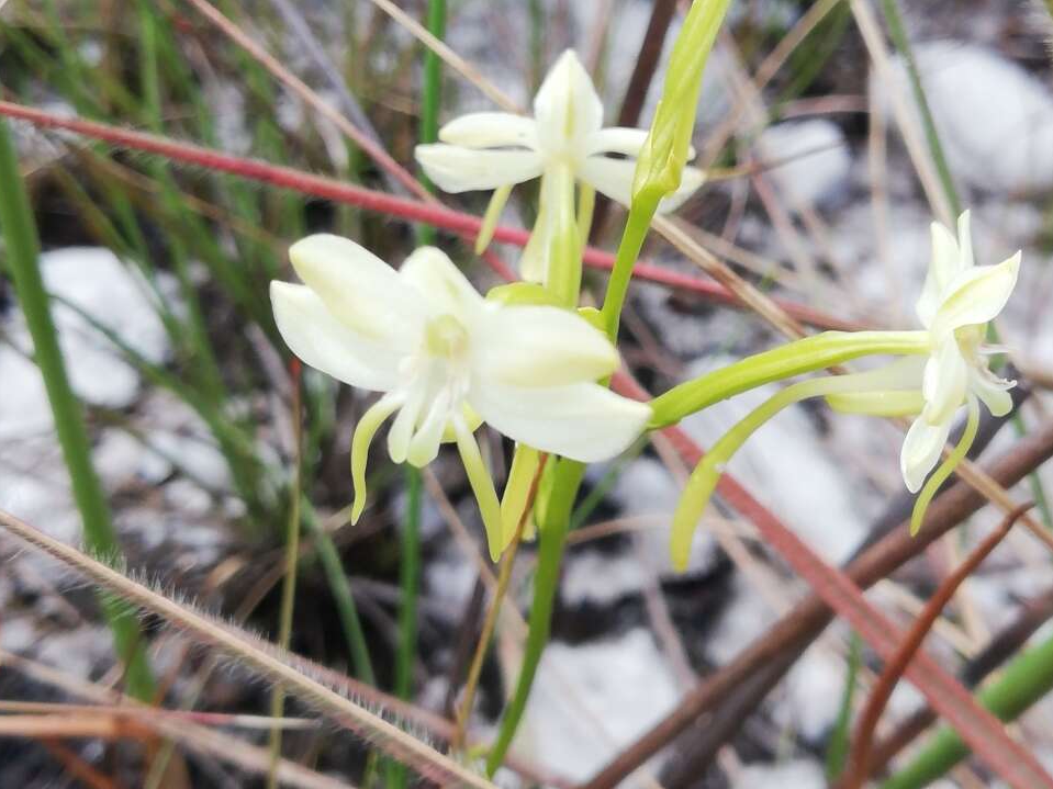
Q1. Looking at this picture, how long is the white orchid flower located at (451, 362), in centimeters? Just the number.
A1. 2.6

Q2. Which of the green flower stem located at (496, 759) and the narrow white petal located at (564, 418) is at the greater distance from the camera?
A2. green flower stem

Q3. Please give distance of the narrow white petal located at (564, 418) from the green flower stem located at (496, 759). Answer in centimeters. Just the number.
A3. 4.2

